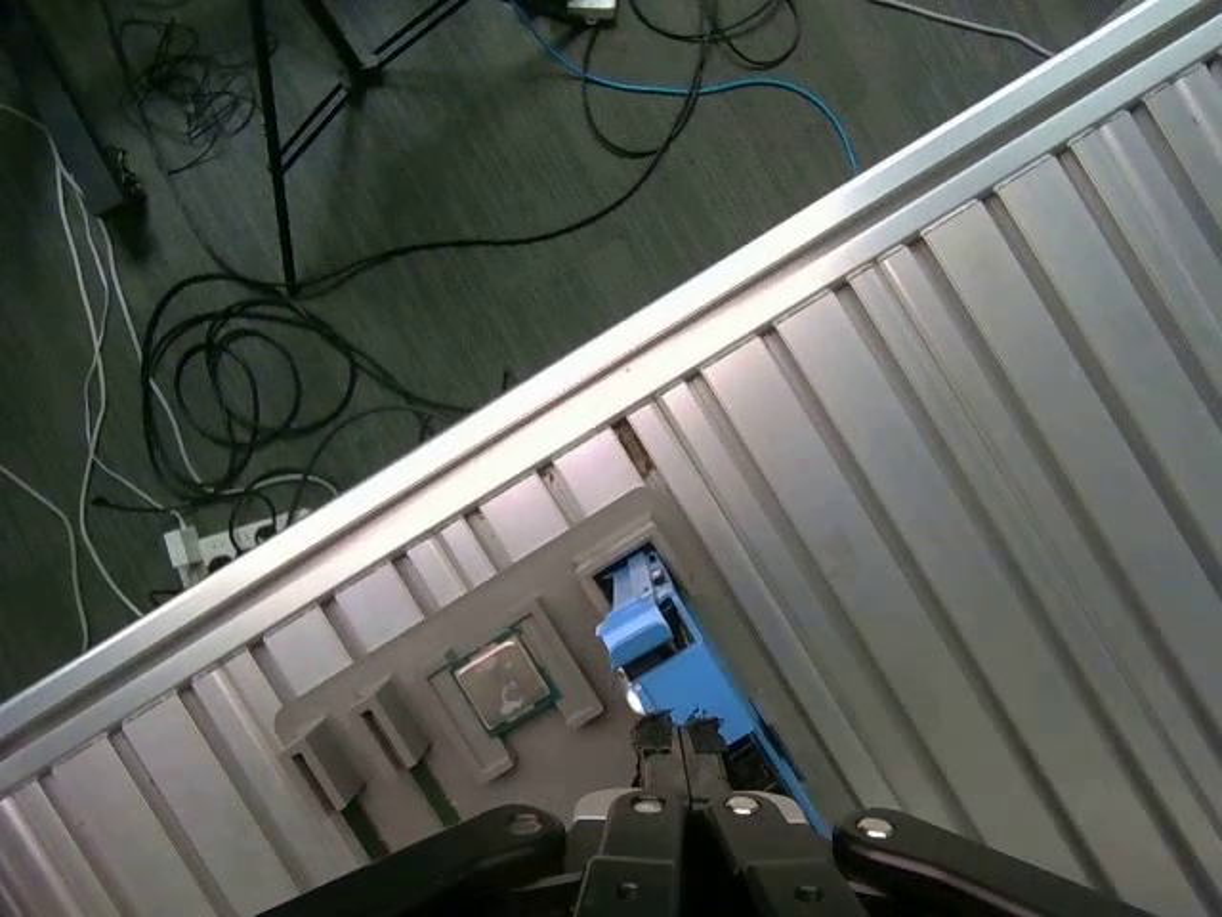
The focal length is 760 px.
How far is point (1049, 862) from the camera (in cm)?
34.7
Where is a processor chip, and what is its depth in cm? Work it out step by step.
Pixel: (503, 682)
Endpoints: (481, 650), (522, 714)
Size in the image = √((522 − 481)² + (714 − 650)²) = 76 px
True size ≈ 3.4 cm
Distance from the camera = focal length × true size ÷ size in the image = 760 × 3.4 ÷ 76 = 34.0 cm
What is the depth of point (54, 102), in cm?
112.9
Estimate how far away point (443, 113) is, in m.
1.16
